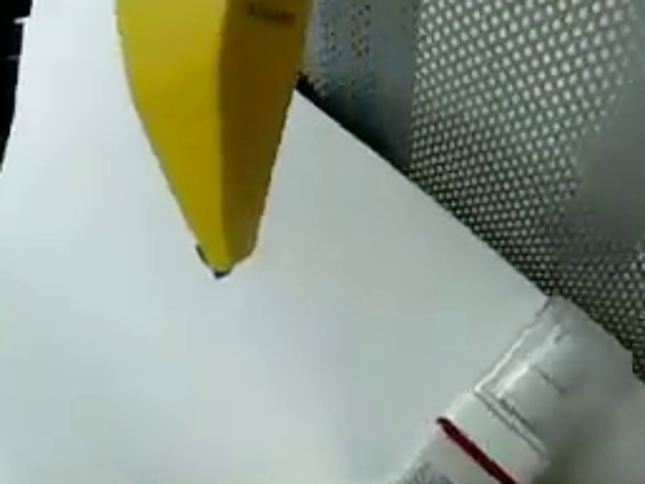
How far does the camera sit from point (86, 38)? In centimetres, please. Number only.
26.9
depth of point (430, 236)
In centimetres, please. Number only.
15.9
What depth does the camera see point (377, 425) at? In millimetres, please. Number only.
144
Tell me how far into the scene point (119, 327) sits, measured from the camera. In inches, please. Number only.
7.3
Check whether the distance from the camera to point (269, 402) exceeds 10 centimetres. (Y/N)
Y.
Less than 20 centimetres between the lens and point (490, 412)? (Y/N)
Y.
